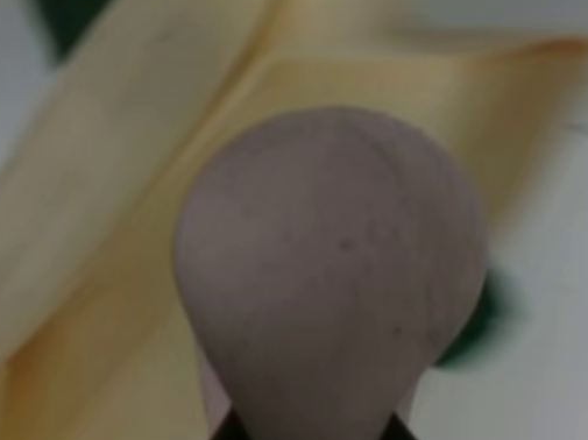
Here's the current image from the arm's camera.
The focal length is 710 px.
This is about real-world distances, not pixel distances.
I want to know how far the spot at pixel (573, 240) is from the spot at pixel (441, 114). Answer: Looks like 8.9 centimeters.
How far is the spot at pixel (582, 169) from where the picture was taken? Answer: Looks like 32.0 centimeters.
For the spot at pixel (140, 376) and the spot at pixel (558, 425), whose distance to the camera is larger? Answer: The spot at pixel (140, 376), by depth.
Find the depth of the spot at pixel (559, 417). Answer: 29.6 centimeters.
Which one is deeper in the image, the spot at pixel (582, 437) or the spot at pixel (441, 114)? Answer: The spot at pixel (441, 114) lies farther out.
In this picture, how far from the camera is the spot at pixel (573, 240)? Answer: Somewhere near 31.3 centimeters.
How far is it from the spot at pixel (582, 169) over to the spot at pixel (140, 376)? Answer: The distance is about 24.6 centimeters.
